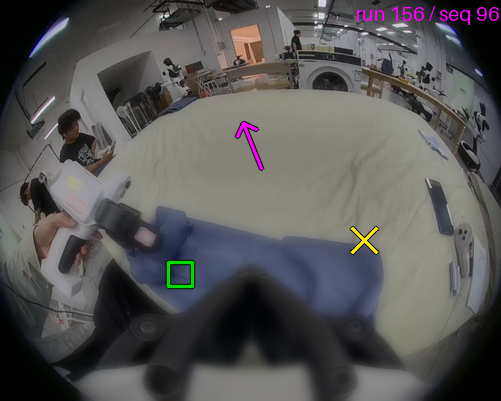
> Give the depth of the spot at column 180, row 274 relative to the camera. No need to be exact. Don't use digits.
Twenty-two centimetres
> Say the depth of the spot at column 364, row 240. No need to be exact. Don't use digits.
Twenty centimetres
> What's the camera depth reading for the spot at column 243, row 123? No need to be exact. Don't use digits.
Fifty-one centimetres
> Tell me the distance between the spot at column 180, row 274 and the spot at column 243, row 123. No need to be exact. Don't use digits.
Fifty-two centimetres
